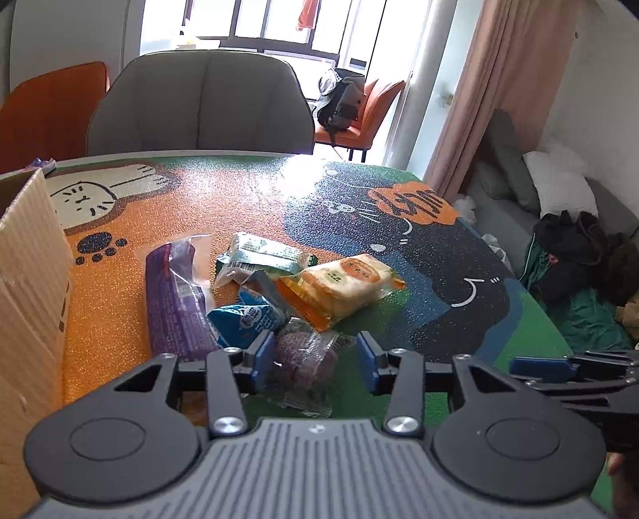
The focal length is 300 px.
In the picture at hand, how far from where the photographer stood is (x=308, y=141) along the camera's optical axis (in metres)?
0.557

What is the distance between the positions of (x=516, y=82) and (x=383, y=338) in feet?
7.277

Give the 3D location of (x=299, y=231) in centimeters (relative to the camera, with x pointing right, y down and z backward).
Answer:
(-1.7, -3.6, -29.0)

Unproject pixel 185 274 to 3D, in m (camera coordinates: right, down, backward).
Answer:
(-0.087, 0.004, -0.185)

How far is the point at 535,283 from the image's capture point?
1.214 metres

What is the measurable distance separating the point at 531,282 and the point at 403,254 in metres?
1.415

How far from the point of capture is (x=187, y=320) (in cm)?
15.2

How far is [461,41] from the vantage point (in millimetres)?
1225

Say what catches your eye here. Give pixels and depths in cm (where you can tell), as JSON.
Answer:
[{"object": "cardboard box", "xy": [28, 280]}, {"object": "green-and-white packet", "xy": [259, 256], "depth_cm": 21.5}, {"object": "long purple packet", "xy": [175, 296], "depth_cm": 16.1}, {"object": "cat-print table mat", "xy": [223, 192], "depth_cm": 32.3}, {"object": "orange-wrapped cracker pack", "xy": [343, 288], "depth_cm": 18.9}, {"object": "blue packet", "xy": [247, 319], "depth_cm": 16.1}]

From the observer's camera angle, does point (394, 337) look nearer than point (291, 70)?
Yes

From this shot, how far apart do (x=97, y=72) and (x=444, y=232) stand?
884 millimetres

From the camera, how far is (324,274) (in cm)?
19.4

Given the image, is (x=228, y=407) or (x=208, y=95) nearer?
(x=228, y=407)

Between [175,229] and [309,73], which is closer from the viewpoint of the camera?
[175,229]

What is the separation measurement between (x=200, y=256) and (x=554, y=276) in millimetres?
1552

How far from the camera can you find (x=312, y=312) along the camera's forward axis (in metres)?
0.179

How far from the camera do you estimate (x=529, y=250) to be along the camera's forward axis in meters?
1.292

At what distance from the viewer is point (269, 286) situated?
19.2 cm
